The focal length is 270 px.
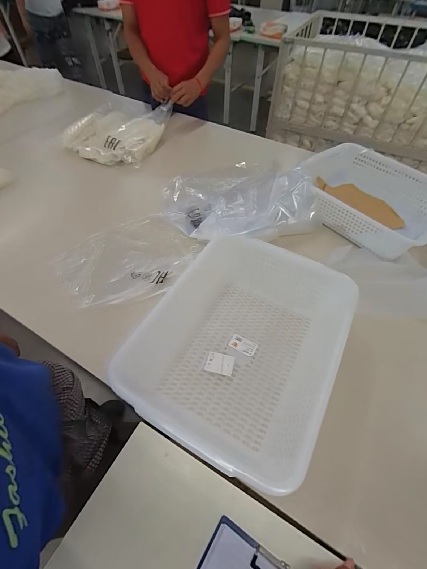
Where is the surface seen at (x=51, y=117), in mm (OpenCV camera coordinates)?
(-689, -710, 1160)

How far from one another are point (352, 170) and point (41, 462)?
3.627ft

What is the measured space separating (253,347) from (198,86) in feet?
3.42

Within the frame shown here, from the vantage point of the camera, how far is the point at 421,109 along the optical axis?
1294 millimetres

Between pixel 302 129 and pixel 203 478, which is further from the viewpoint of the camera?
pixel 302 129

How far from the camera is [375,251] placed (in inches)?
30.53

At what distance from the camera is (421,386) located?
1.999 ft

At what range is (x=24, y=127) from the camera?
1.12 metres

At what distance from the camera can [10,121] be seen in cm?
112.8

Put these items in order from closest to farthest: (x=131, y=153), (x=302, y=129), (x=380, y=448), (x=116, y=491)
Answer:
(x=116, y=491) < (x=380, y=448) < (x=131, y=153) < (x=302, y=129)

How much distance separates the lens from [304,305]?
658mm

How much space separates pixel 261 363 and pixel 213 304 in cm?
18.5

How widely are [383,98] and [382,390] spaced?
140.5 cm

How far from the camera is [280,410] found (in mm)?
529

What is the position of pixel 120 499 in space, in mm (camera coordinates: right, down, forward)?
(-153, 354, 449)

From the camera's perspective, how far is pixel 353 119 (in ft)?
4.59

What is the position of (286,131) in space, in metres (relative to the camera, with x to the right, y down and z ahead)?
(0.433, -0.909, 1.617)

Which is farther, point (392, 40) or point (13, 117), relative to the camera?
point (392, 40)

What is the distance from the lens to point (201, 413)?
1.752 ft

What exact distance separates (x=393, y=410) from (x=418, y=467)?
0.357 ft

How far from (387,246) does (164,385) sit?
0.68 m

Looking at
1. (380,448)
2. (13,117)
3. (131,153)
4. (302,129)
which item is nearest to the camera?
(380,448)
